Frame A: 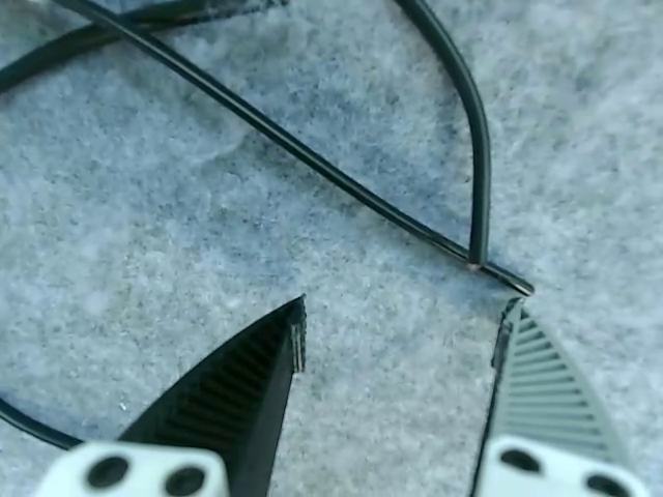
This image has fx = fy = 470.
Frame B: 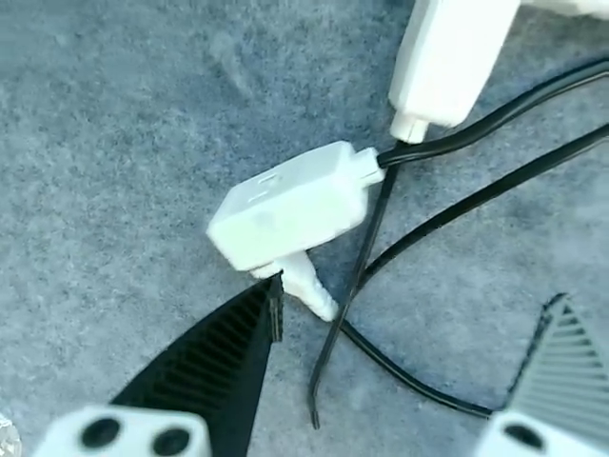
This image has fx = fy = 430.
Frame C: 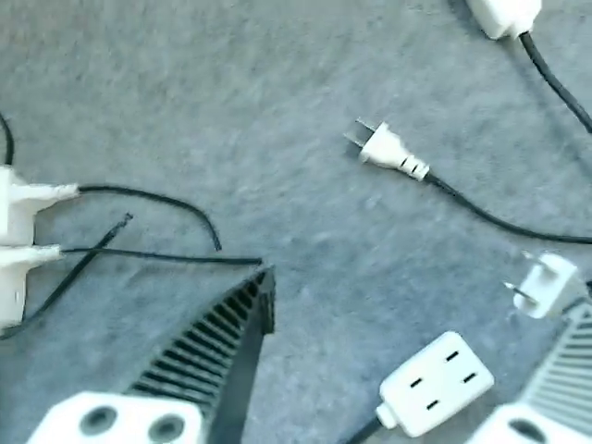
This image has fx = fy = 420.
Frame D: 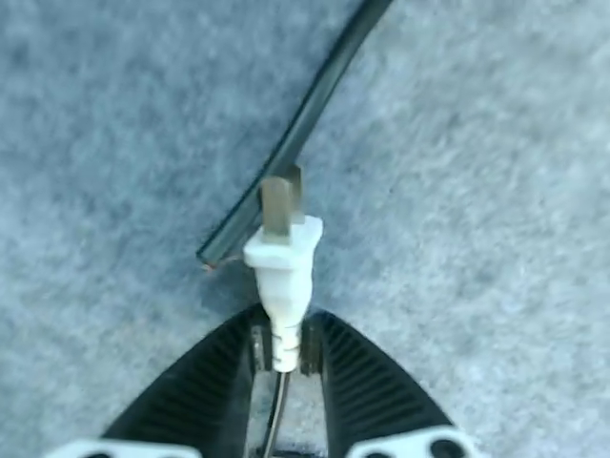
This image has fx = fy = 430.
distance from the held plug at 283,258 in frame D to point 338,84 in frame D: 45 mm.
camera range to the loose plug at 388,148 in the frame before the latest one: 281 mm.
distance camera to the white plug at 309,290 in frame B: 159 mm.
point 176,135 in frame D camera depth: 105 mm.
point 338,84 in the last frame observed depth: 106 mm.
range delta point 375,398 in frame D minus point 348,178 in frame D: -23 mm.
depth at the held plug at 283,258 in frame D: 96 mm.
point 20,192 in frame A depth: 149 mm.
